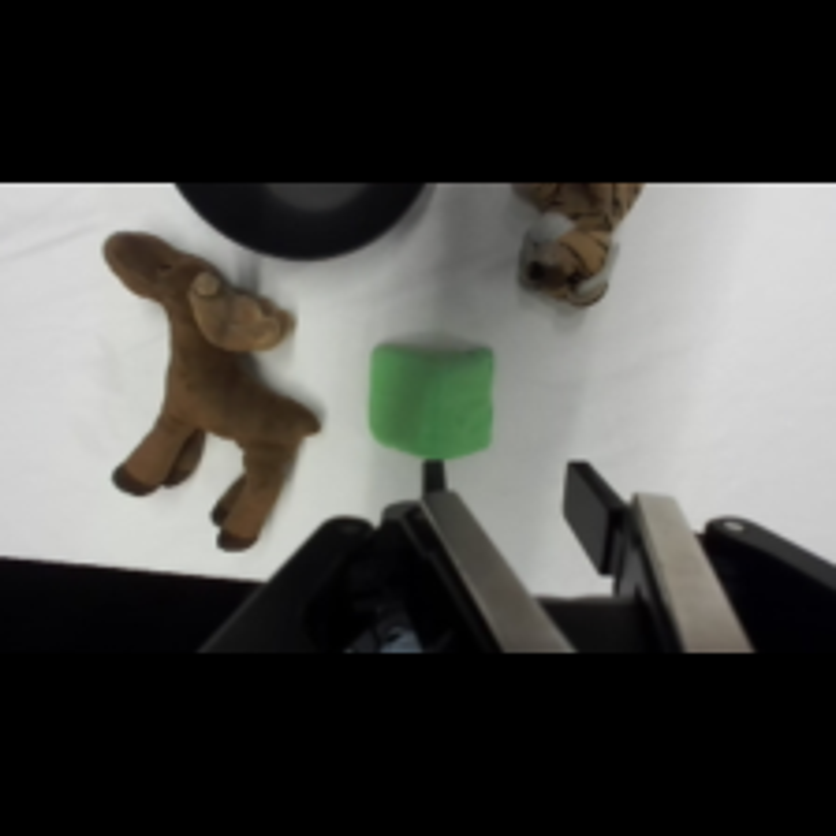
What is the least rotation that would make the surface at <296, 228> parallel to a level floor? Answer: 58°
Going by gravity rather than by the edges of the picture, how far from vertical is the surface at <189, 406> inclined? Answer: 80°
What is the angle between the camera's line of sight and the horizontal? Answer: 76°
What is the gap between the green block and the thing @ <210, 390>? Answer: 0.038 metres
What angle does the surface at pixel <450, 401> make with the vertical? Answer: 66°
